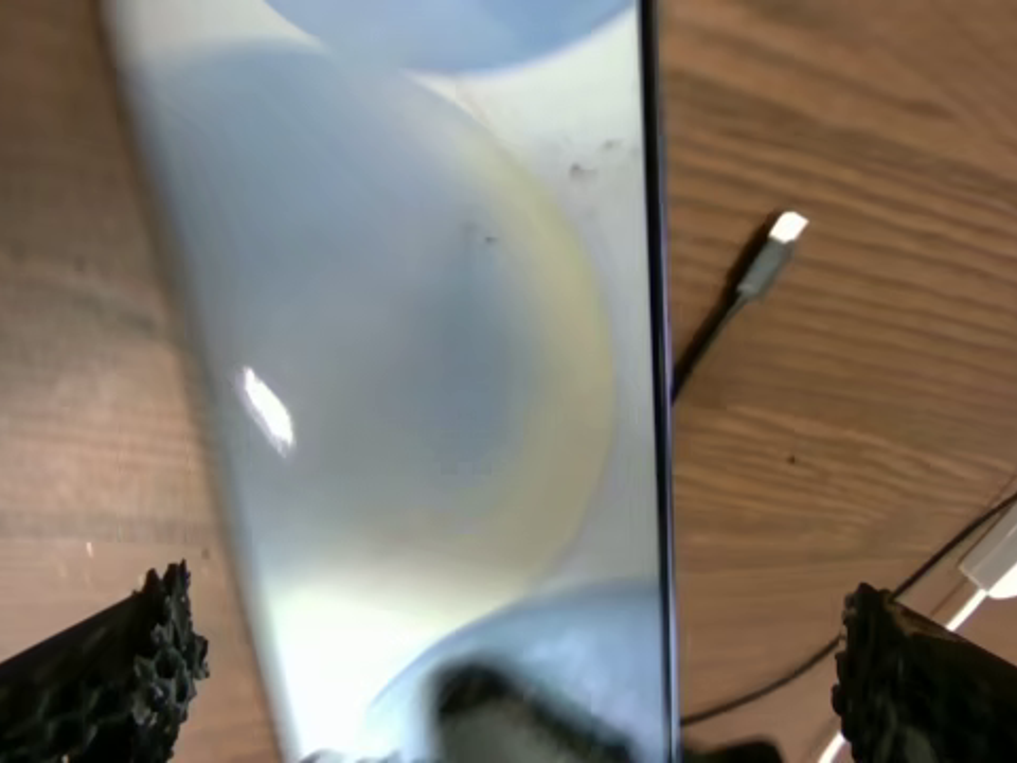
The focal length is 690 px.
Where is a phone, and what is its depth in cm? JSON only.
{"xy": [399, 147], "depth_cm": 15.8}
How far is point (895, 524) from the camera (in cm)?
37.6
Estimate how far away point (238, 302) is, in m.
0.164
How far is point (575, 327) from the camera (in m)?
0.208
